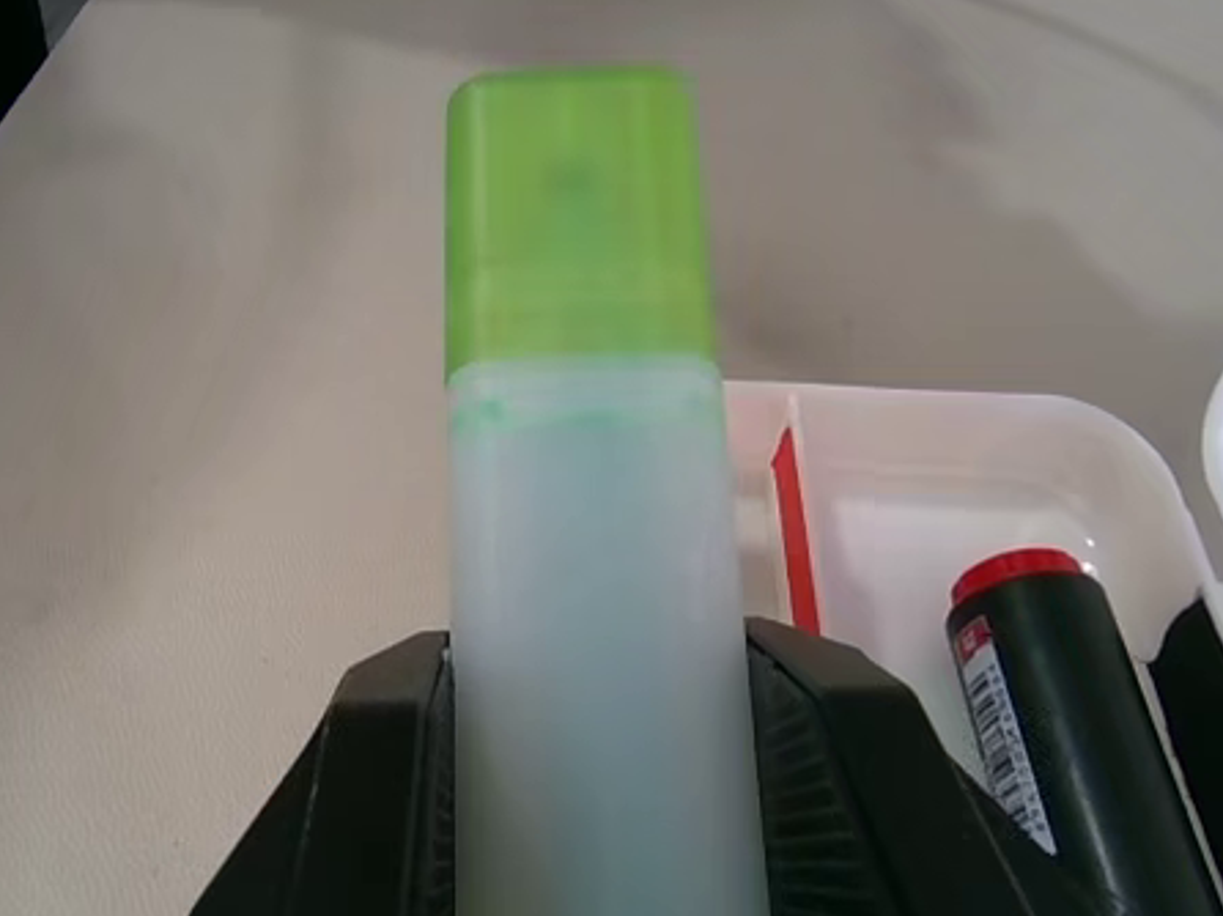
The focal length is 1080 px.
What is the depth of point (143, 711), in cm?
14.2
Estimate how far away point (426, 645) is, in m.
0.095
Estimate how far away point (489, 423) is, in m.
0.093
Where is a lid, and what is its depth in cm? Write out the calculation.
Location: (574, 231)
Edges: (447, 225), (701, 209)
Size in the image = √((701 - 447)² + (225 - 209)²) = 255 px
True size ≈ 2.4 cm
Distance = focal length · true size / size in the image = 1080 · 2.4 / 255 = 10.2 cm
